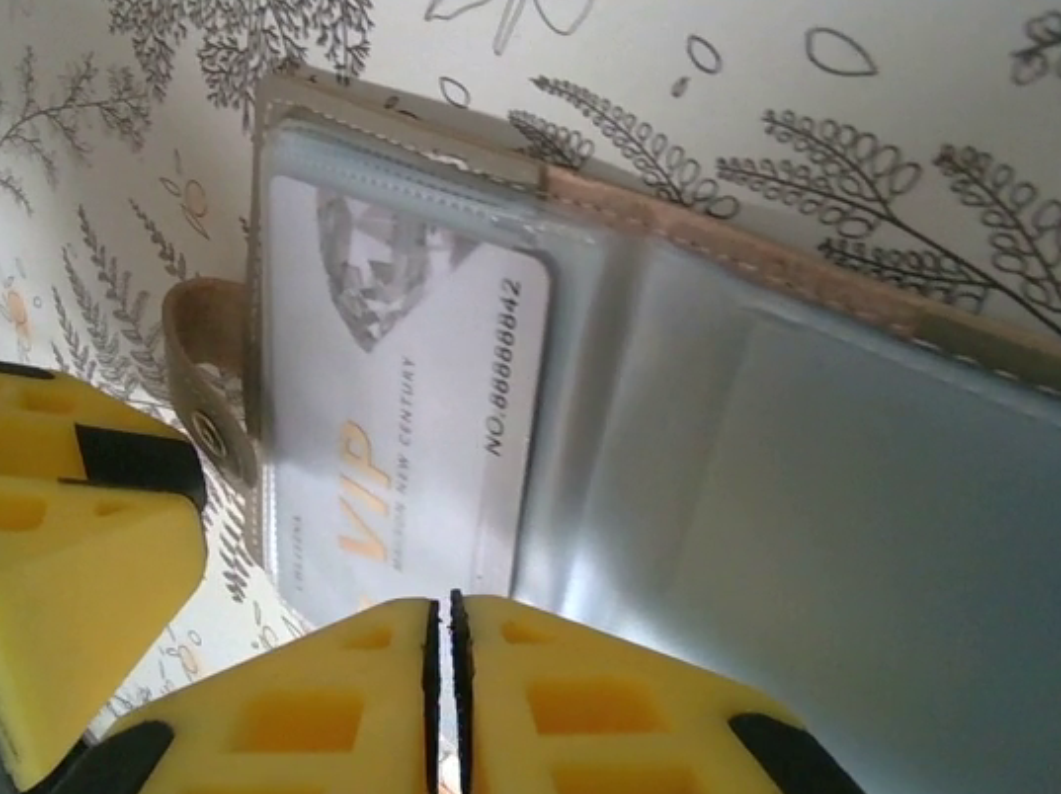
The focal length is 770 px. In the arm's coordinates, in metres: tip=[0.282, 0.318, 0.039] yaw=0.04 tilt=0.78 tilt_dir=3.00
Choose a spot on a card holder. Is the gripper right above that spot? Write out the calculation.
Card holder: at (793, 467)
Spot straight below the gripper: (542, 562)
Offset right in the picture ~ 0.030 m
Offset up in the picture ~ 0.023 m
Picture right, in the arm's axes = (cos(yaw), sin(yaw)) = (cos(0.04), sin(0.04)) = (0.999, 0.040)
Picture up, in the arm's axes = (-sin(yaw), cos(yaw)) = (-0.040, 0.999)
Move = offset right * picture right + offset up * picture up = 0.030 * (0.999, 0.040) + 0.023 * (-0.040, 0.999) = (0.029, 0.024) m
New position = tip + move = (0.282, 0.318) + (0.029, 0.024) = (0.311, 0.342) m
Length of the move = sqrt(0.029**2 + 0.024**2) = 0.038 m
Lined up (within 0.02 m)? 0.038 >= 0.02, so no
